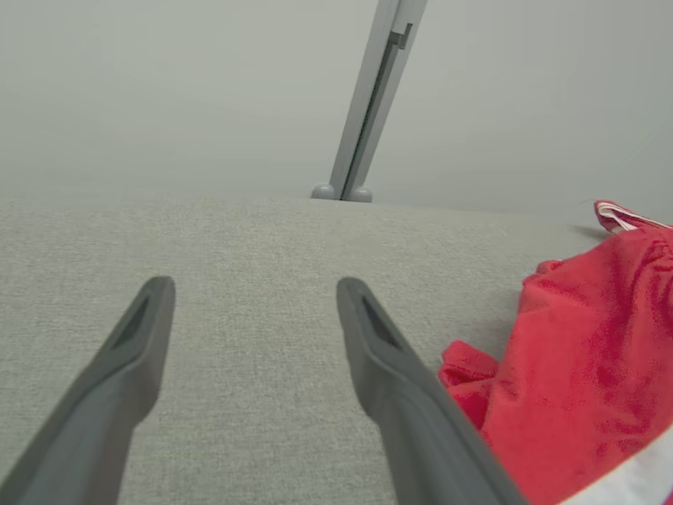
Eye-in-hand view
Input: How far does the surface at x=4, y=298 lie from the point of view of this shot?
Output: 0.233 m
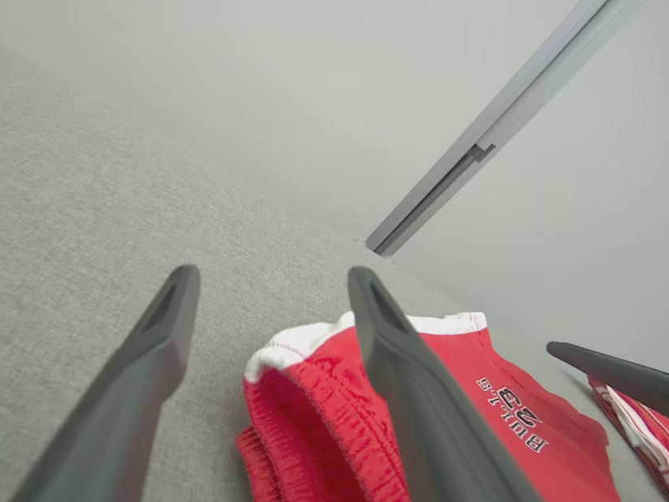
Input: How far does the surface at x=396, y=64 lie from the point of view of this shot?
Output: 0.601 m
